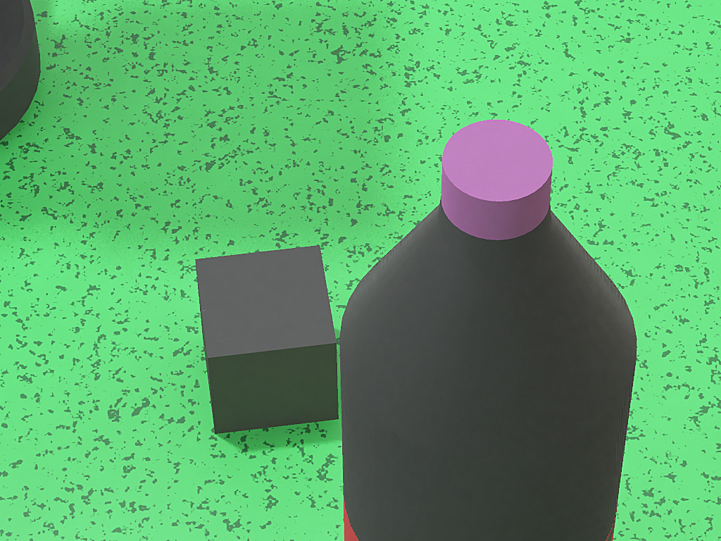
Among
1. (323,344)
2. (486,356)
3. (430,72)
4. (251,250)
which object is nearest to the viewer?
(486,356)

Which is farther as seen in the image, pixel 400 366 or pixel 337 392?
pixel 337 392

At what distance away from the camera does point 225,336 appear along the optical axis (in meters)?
0.938

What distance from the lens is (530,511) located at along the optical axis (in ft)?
2.301

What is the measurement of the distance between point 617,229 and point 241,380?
0.635 feet

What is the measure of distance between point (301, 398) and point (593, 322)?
0.297m

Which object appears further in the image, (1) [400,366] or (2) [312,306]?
(2) [312,306]

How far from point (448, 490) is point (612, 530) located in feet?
0.298

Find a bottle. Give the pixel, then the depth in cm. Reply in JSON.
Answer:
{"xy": [486, 365], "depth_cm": 66.7}

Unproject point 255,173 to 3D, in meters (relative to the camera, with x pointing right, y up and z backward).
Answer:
(-0.047, 0.043, -1.061)

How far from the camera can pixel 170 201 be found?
105.1 cm

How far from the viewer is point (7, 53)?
106.1cm

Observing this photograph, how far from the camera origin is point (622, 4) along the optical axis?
1128 mm

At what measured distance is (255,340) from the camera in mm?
937

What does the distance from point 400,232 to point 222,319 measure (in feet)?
0.409

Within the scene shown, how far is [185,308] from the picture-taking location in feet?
3.322

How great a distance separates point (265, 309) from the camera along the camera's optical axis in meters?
0.947

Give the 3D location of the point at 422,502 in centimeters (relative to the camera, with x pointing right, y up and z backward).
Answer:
(1.8, -6.8, -70.3)
